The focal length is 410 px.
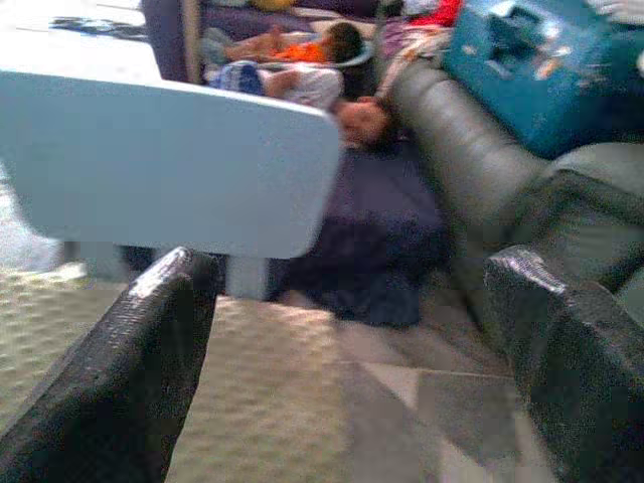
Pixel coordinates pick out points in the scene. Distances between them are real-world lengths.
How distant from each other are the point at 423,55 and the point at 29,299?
4.162ft

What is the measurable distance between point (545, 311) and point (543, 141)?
92.1cm

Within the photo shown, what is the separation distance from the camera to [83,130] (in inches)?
16.35

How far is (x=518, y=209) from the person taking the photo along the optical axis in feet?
2.792

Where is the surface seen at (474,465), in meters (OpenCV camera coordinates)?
(0.313, 0.470, 0.845)

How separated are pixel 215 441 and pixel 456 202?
0.807 metres

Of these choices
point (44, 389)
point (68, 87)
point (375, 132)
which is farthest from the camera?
point (375, 132)

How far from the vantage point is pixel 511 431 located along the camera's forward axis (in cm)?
90.7

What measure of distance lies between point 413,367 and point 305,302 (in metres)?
0.303

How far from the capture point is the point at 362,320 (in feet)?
3.379

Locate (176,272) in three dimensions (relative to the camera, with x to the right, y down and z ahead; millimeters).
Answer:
(-30, 7, 82)

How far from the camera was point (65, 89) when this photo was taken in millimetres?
395

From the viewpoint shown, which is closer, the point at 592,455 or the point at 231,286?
the point at 592,455

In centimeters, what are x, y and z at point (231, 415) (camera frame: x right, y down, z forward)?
(-8.9, 17.2, 39.7)

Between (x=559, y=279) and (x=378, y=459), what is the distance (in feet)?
2.819

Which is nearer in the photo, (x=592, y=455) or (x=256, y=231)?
(x=592, y=455)

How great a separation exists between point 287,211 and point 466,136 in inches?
27.58

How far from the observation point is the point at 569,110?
0.810 meters

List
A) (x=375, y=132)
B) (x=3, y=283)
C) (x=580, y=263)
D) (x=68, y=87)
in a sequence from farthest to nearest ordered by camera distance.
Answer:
(x=375, y=132) → (x=580, y=263) → (x=3, y=283) → (x=68, y=87)

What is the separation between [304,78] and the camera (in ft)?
3.731

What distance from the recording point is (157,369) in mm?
69

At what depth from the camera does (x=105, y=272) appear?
0.500 metres

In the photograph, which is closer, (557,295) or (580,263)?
(557,295)
